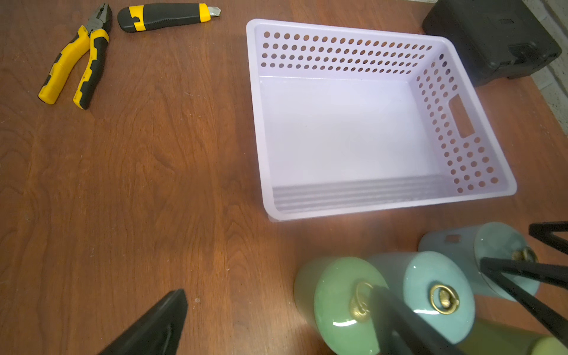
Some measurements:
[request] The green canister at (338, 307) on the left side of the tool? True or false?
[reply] False.
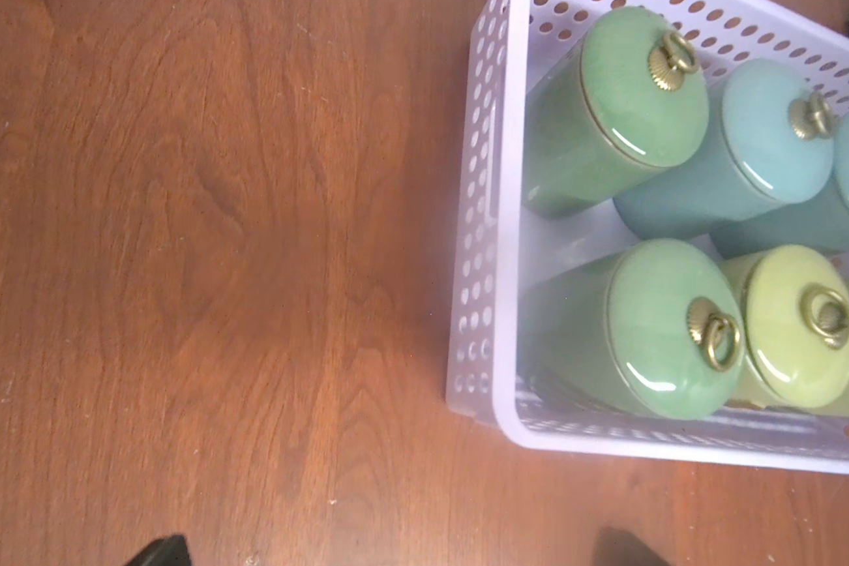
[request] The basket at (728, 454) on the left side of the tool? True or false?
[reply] False.
